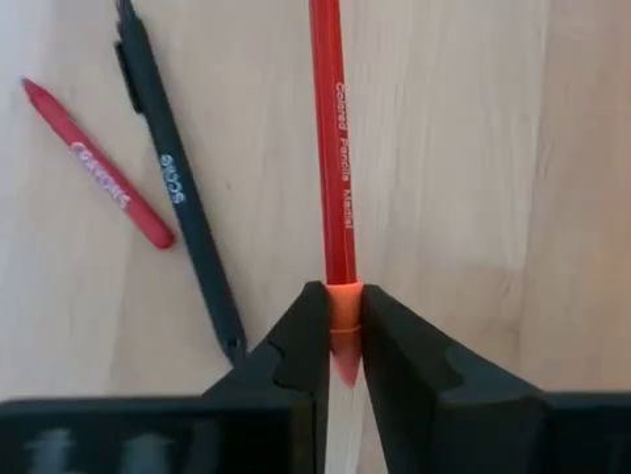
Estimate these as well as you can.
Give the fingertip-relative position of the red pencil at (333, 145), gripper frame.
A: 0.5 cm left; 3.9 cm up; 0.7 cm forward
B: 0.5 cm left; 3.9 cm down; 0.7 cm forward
A
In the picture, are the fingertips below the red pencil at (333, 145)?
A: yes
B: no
A
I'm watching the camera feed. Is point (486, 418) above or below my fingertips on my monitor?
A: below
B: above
A
